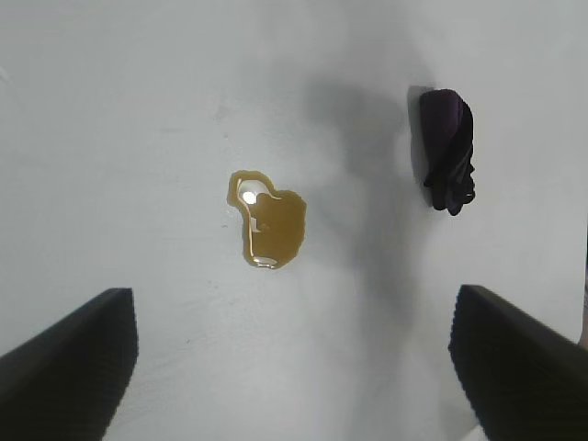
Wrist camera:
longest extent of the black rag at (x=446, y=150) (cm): 10.6
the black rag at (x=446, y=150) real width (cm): 3.8
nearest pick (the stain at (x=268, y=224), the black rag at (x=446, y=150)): stain
